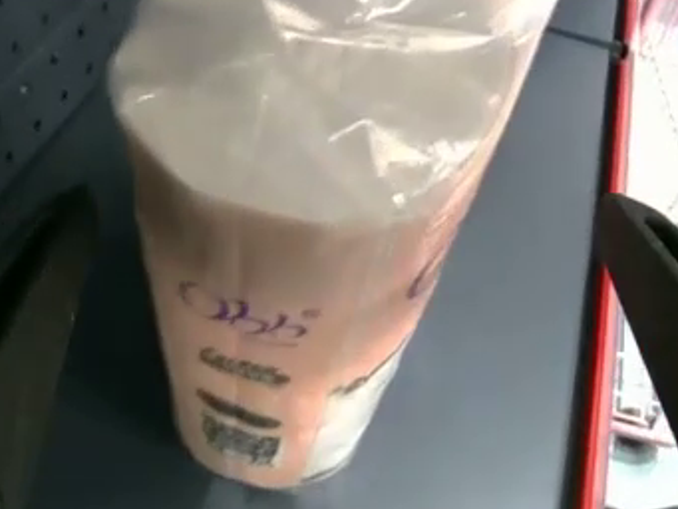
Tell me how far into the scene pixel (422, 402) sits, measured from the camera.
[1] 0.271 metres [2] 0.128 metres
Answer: [1] 0.271 metres
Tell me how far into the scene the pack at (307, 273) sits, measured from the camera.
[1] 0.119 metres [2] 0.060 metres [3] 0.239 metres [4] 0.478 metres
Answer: [1] 0.119 metres
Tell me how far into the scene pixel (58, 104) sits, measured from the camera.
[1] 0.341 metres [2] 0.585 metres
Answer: [1] 0.341 metres
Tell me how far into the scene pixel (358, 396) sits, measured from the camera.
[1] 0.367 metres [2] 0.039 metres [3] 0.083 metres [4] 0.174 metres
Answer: [4] 0.174 metres
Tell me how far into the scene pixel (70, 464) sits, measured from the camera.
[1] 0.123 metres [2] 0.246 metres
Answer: [2] 0.246 metres
